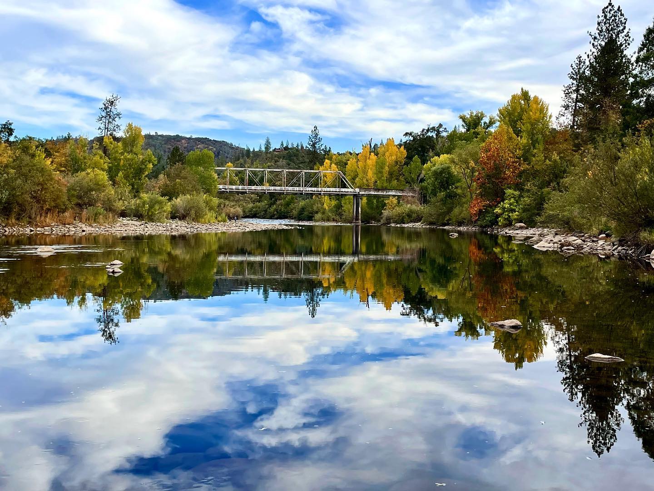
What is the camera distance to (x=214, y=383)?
24.1ft

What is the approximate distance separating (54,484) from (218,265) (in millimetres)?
18521

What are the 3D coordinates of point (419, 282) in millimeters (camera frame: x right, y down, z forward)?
(2894, 1145, 18312)

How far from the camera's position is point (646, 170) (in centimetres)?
2327

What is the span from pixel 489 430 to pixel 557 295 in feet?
31.9

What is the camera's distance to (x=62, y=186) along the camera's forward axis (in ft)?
138

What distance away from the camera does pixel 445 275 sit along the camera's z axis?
20.0m

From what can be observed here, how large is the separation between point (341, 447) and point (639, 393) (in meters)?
3.88

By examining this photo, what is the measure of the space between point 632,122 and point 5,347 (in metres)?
41.1

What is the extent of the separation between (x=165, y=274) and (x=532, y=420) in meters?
14.4

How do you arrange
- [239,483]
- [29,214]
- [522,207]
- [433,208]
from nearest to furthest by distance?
[239,483] → [29,214] → [522,207] → [433,208]

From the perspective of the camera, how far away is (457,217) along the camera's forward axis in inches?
2667

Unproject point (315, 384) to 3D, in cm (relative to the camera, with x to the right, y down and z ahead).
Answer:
(-14, 176, 743)

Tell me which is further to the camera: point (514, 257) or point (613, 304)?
point (514, 257)

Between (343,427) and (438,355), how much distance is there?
11.3 feet

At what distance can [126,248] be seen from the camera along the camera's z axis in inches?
1115

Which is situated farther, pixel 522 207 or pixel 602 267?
pixel 522 207

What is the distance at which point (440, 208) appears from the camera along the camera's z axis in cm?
7225

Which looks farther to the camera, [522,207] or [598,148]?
[522,207]

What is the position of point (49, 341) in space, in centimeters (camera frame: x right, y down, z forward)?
(-449, 155, 945)

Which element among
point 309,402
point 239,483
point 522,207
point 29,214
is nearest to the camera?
point 239,483

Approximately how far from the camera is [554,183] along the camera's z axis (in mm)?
49969

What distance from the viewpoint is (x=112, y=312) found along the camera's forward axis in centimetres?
1203
